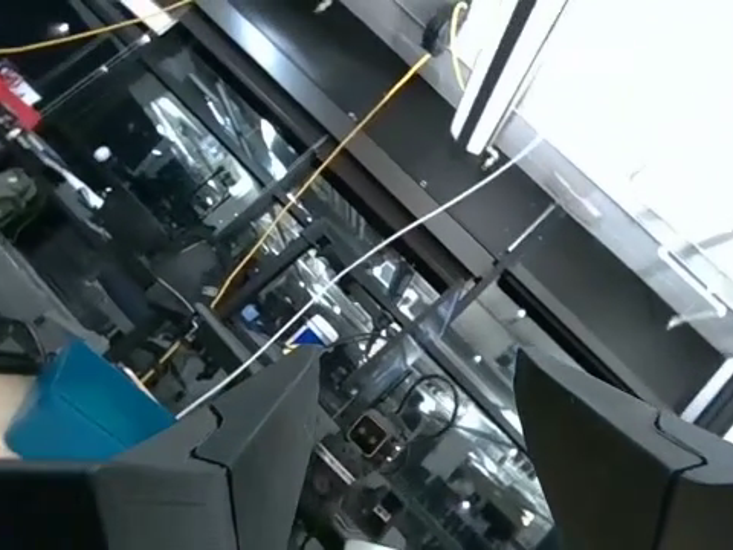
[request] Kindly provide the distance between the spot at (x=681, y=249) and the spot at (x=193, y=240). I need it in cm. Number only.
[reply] 323.3
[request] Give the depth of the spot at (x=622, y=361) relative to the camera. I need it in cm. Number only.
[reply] 337.4
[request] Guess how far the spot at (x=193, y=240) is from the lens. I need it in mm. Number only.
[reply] 3601
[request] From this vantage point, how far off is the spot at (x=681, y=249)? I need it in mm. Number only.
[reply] 2960
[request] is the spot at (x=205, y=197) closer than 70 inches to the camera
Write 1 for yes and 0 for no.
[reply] 0
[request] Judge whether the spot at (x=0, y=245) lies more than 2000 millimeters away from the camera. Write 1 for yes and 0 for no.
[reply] 1
